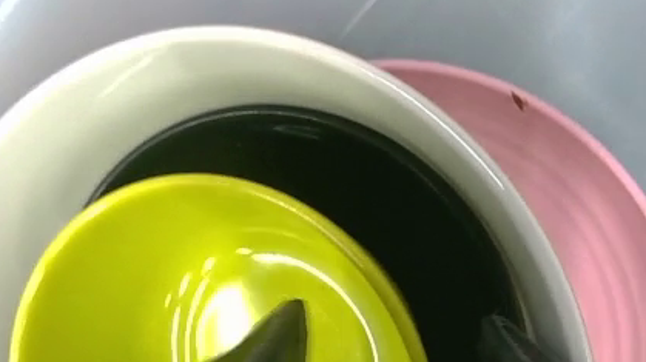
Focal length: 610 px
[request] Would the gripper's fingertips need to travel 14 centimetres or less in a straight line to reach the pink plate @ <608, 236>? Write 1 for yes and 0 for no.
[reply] 1
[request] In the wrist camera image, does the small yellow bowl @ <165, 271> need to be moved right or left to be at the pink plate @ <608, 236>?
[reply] Right.
